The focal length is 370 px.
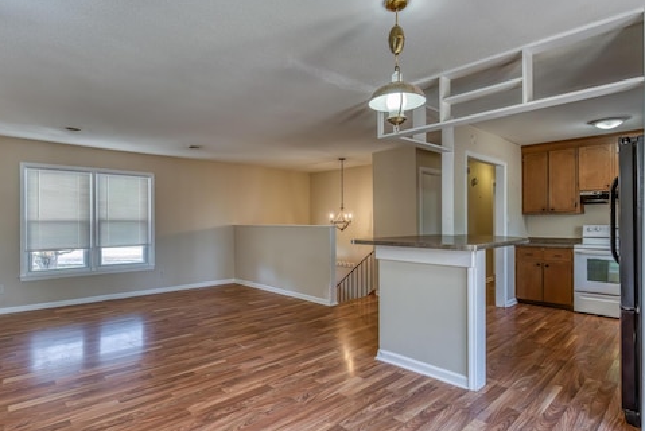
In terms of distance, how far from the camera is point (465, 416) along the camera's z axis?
2331 millimetres

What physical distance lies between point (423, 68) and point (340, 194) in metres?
5.49

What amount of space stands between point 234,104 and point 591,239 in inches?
191

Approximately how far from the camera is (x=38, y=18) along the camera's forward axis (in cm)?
226

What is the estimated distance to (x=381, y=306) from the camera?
3.39m

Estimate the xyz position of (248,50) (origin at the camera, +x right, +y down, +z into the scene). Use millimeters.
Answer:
(-515, -1147, 2685)

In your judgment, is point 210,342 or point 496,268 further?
point 496,268

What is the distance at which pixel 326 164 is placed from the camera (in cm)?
788

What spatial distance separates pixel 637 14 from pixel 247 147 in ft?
16.1

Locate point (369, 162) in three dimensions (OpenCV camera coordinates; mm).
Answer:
(958, -1053, 7545)

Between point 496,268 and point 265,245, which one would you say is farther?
point 265,245

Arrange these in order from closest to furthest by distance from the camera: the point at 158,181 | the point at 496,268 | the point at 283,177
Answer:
the point at 496,268 → the point at 158,181 → the point at 283,177

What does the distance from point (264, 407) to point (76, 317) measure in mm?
3801

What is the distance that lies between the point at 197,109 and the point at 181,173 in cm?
325

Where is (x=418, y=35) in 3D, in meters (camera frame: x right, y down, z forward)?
(0.63, -1.16, 2.48)

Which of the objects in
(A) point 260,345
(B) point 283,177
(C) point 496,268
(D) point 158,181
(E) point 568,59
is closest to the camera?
(E) point 568,59

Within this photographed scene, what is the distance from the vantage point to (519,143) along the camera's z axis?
5.62 m

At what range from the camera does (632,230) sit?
7.21 feet

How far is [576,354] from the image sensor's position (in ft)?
11.0

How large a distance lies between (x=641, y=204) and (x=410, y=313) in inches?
69.1

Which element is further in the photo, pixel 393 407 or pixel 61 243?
pixel 61 243

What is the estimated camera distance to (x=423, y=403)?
2520 millimetres

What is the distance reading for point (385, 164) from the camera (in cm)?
606
